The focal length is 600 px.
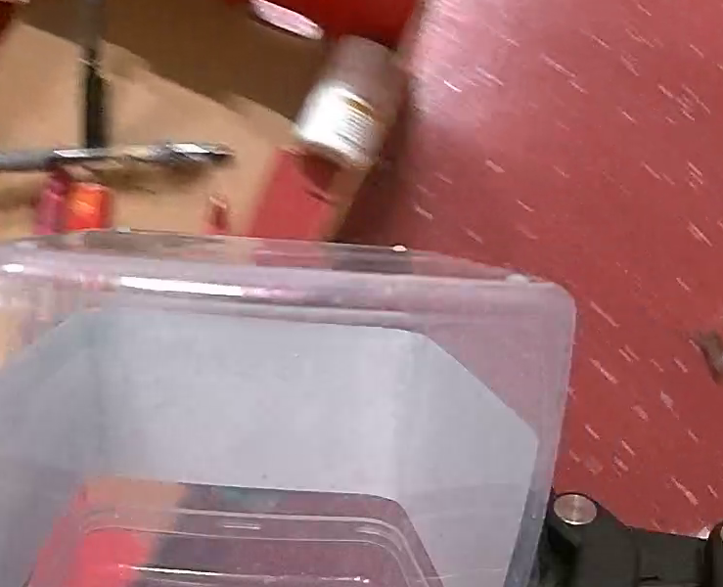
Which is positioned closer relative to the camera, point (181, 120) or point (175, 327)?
point (175, 327)

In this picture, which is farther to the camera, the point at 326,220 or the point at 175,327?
the point at 326,220

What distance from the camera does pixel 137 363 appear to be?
6.5 cm

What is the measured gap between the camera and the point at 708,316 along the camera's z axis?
301 millimetres

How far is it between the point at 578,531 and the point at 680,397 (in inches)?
10.22

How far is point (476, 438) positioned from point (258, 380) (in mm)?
28

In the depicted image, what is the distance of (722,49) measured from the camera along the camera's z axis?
30.8 centimetres

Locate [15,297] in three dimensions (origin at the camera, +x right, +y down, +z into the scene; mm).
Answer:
(-39, 1, 61)

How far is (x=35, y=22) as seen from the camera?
11.35 inches

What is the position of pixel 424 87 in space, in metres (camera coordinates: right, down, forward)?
(0.034, -0.104, 0.299)

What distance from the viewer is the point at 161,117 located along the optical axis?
288 mm

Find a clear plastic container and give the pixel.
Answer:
(251, 443)

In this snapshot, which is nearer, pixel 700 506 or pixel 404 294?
pixel 404 294

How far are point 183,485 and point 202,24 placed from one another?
28.4 centimetres

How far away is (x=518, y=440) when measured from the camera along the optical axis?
0.075 metres

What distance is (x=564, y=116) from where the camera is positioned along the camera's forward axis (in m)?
0.301

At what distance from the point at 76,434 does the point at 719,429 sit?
13.49 inches

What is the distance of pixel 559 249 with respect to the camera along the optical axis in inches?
11.73
